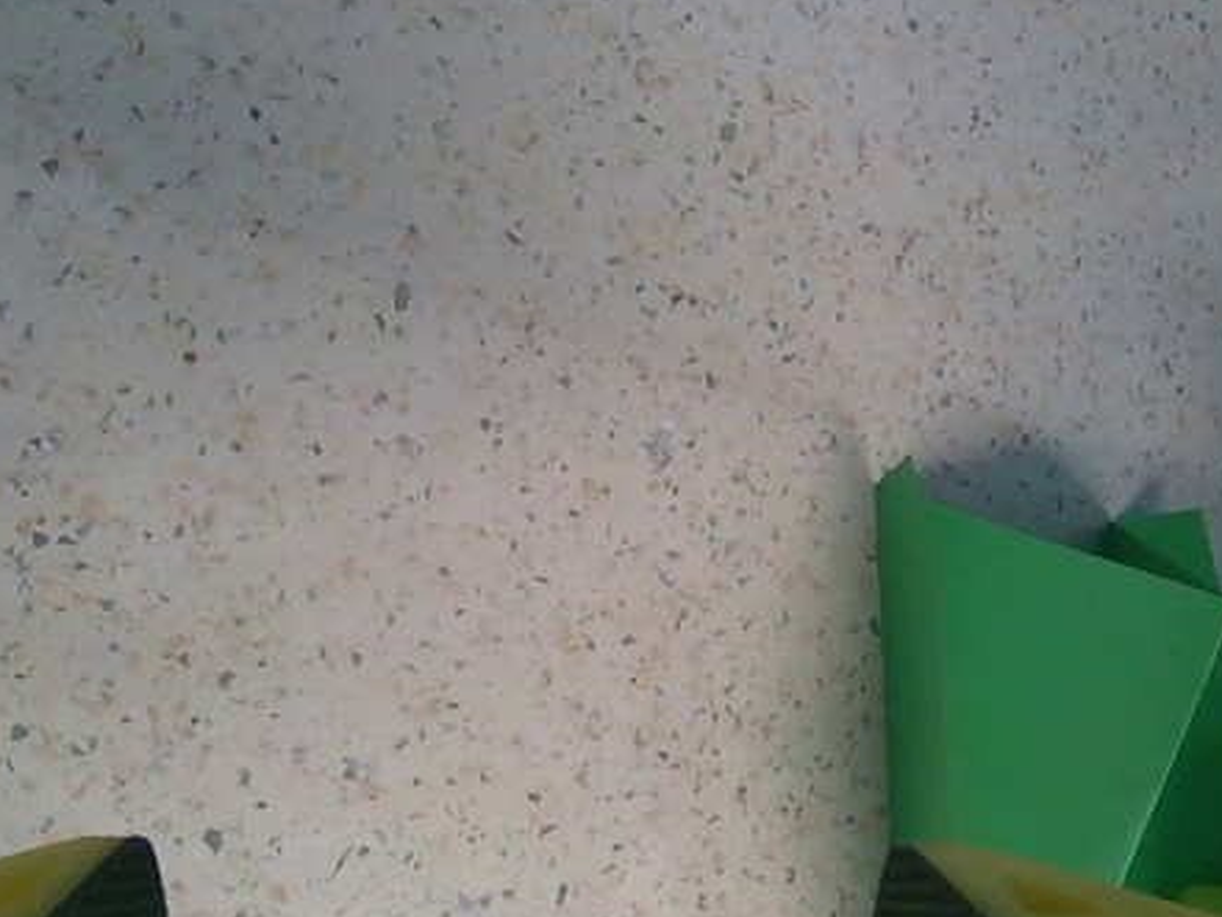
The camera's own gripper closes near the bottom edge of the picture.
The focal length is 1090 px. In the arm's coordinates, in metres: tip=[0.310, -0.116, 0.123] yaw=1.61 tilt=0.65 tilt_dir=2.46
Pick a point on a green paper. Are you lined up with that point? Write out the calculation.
Green paper: at (1053, 673)
Spot straight below the gripper: (240, 689)
Offset right in the image ≈ 0.178 m
Offset up in the image ≈ -0.005 m
Image right, in the arm's axes = (cos(yaw), sin(yaw)) = (cos(1.61), sin(1.61)) = (-0.039, 0.999)
Image up, in the arm's axes = (-sin(yaw), cos(yaw)) = (-0.999, -0.039)
Move = offset right × image right + offset up × image up = 0.178 × (-0.039, 0.999) + (-0.005) × (-0.999, -0.039) = (-0.002, 0.178) m
New position = tip + move = (0.310, -0.116) + (-0.002, 0.178) = (0.308, 0.062) m
Distance to move = √((-0.002)² + 0.178²) = 0.178 m
Lined up (within 0.02 m)? 0.178 ≥ 0.02, so no
